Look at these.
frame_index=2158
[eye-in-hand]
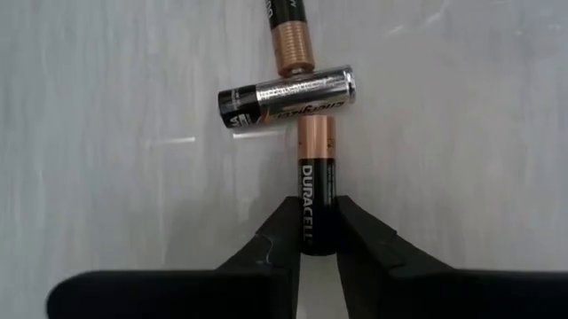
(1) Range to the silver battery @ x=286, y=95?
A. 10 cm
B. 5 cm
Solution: A
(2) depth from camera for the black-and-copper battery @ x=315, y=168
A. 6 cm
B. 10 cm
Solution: B
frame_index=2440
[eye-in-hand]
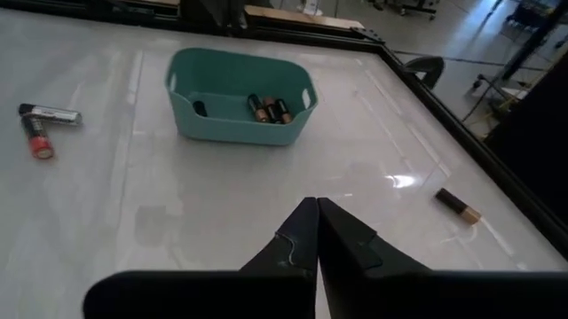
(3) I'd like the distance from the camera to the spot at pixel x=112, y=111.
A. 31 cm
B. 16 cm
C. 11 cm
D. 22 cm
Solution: A
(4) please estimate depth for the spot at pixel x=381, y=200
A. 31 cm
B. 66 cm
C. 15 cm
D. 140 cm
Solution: A
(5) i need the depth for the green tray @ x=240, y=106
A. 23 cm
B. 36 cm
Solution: B
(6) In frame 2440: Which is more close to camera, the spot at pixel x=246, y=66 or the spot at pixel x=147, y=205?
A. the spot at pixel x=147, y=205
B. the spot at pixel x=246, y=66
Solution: A
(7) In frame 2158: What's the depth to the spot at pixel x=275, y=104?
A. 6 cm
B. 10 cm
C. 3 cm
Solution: B
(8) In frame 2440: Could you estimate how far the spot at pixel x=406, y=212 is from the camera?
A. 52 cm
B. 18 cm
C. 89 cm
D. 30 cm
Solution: D
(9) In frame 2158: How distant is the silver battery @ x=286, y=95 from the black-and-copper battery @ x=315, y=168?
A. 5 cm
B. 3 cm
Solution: B
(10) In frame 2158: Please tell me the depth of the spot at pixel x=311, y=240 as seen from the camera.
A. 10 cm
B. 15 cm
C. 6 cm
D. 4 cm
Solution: A
